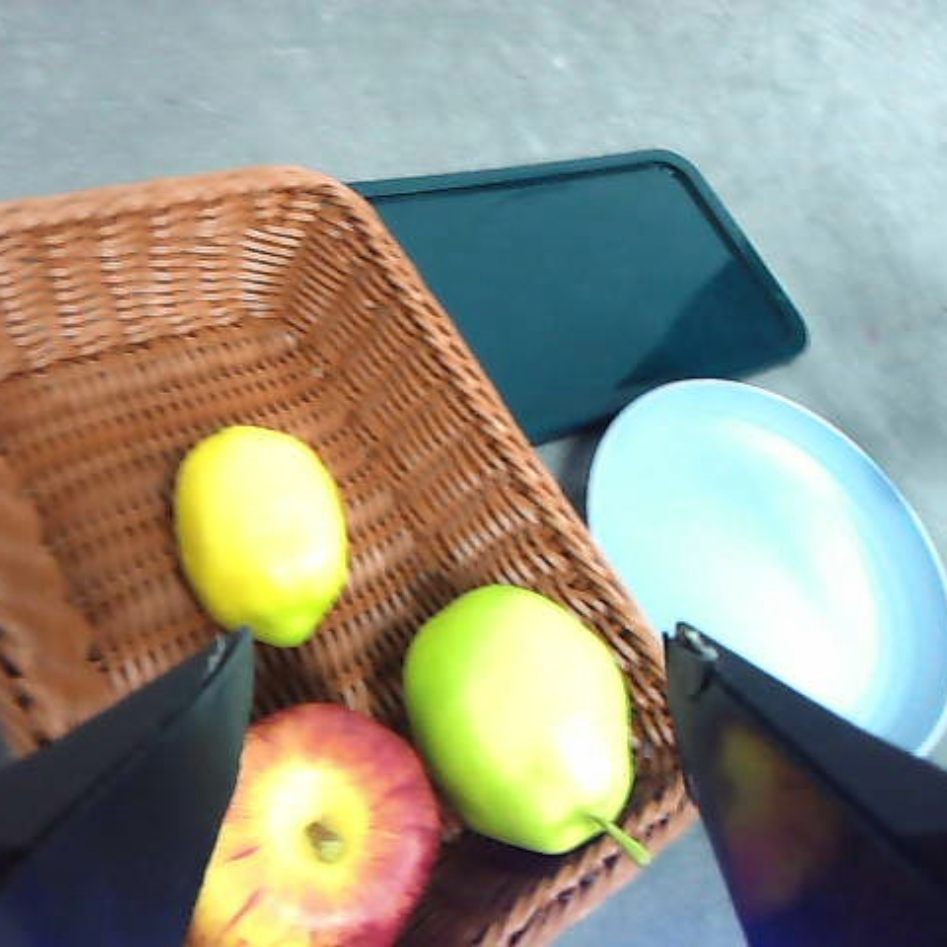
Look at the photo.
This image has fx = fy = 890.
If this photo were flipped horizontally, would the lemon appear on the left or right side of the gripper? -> Right.
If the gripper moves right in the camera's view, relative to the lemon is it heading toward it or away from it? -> Away from it.
